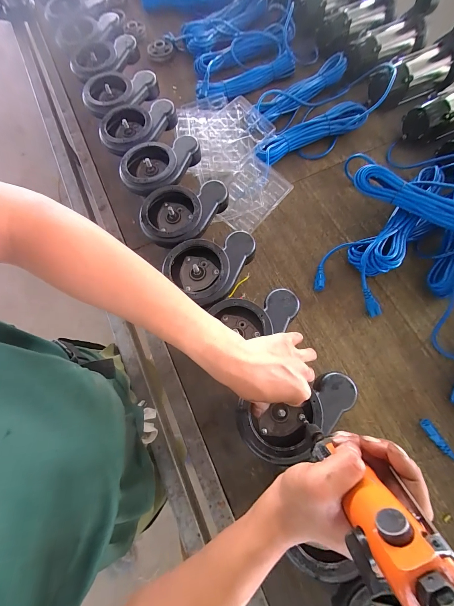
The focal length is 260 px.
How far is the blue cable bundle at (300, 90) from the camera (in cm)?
78.4
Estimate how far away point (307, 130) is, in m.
0.70
